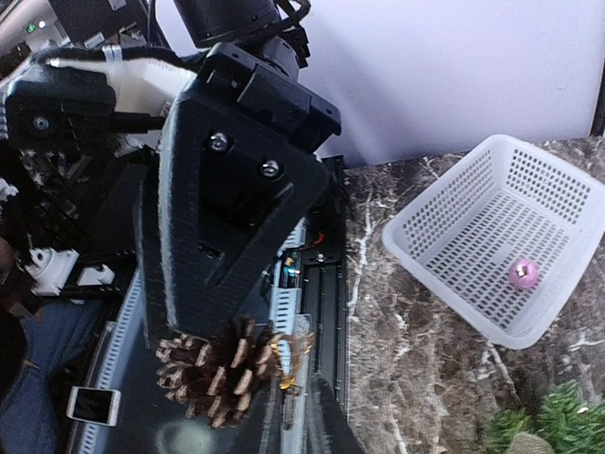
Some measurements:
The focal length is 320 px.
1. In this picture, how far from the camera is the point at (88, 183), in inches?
The estimated depth of the point at (88, 183) from the camera is 123.8 in.
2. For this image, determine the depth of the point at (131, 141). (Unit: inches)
The point at (131, 141) has a depth from the camera of 45.6 in.
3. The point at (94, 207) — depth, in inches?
The point at (94, 207) has a depth from the camera of 109.6 in.
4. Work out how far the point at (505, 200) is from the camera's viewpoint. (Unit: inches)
Along the camera's viewing axis, the point at (505, 200) is 20.7 in out.
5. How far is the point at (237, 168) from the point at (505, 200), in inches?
The point at (505, 200) lies at a distance from the point at (237, 168) of about 23.2 in.
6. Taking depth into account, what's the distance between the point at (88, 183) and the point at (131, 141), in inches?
The real-world distance between the point at (88, 183) and the point at (131, 141) is approximately 102.5 in.
